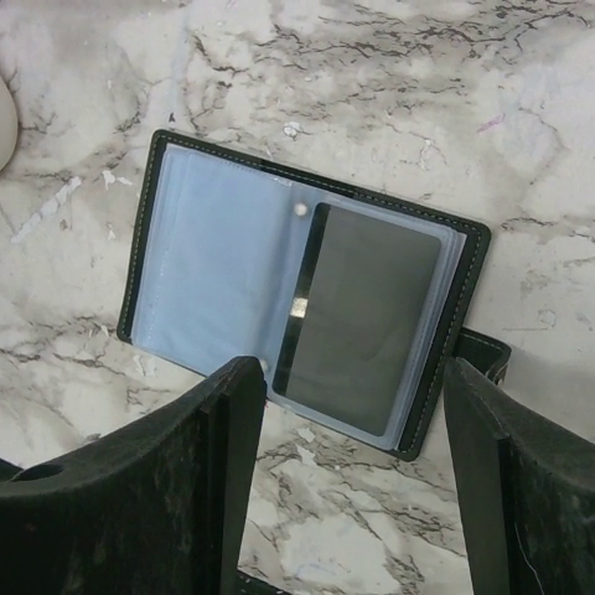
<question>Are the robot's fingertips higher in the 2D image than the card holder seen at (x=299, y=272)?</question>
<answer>no</answer>
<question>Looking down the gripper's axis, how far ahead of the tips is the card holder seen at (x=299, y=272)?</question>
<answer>about 7.1 cm</answer>
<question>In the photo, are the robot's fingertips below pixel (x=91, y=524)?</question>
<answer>no</answer>
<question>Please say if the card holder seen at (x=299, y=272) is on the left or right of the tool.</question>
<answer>left</answer>
